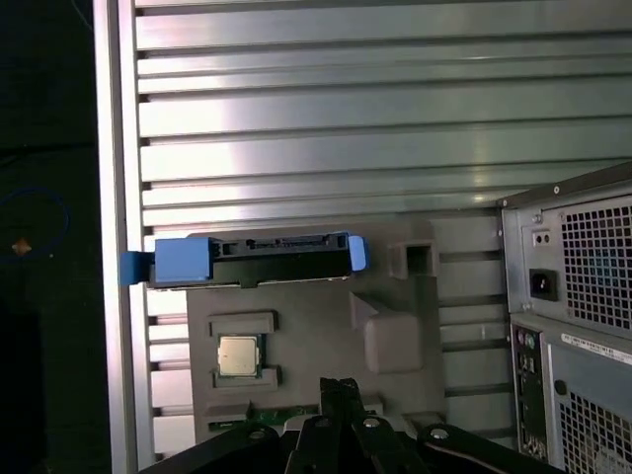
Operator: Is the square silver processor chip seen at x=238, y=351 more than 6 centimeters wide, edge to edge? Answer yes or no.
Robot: no
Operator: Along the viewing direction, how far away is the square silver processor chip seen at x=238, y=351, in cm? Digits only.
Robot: 32.0
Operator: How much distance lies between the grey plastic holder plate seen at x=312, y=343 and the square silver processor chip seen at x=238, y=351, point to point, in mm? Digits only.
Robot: 62
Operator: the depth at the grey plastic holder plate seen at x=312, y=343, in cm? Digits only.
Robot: 33.4
